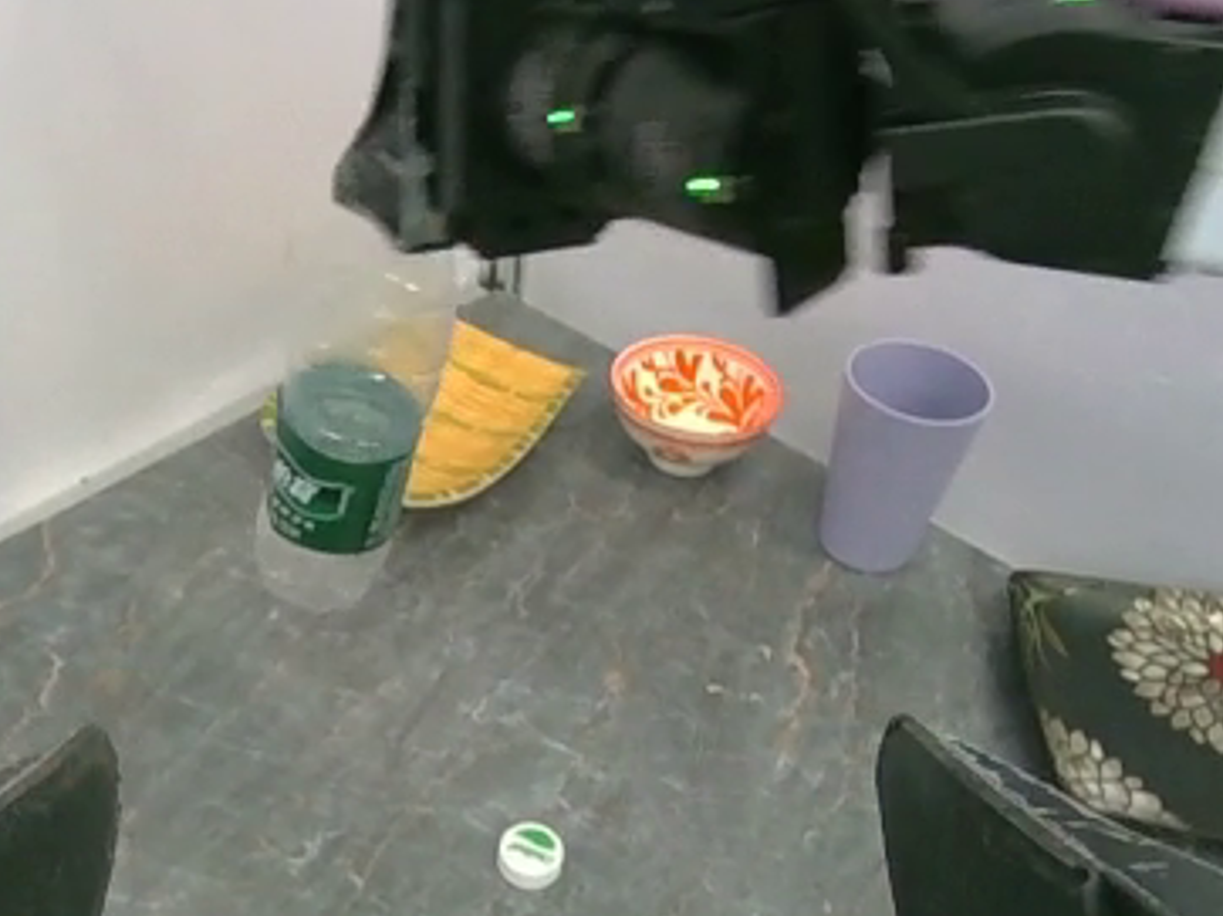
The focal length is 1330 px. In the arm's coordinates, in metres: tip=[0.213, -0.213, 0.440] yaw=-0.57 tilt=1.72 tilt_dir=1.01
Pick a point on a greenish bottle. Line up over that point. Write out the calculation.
Greenish bottle: pixel (332, 481)
Where the gripper would land: below the picture
Offset right in the picture ~ -0.059 m
Offset up in the picture ~ 0.341 m
Picture right, in the arm's axes = (cos(yaw), sin(yaw)) = (cos(-0.57), sin(-0.57)) = (0.842, -0.540)
Picture up, in the arm's axes = (-sin(yaw), cos(yaw)) = (0.540, 0.842)
Move = offset right * picture right + offset up * picture up = -0.059 * (0.842, -0.540) + 0.341 * (0.540, 0.842) = (0.134, 0.319) m
New position = tip + move = (0.213, -0.213) + (0.134, 0.319) = (0.347, 0.106) m
Length of the move = sqrt(0.134**2 + 0.319**2) = 0.346 m
Already lined up (within 0.02 m)? 0.346 >= 0.02, so no
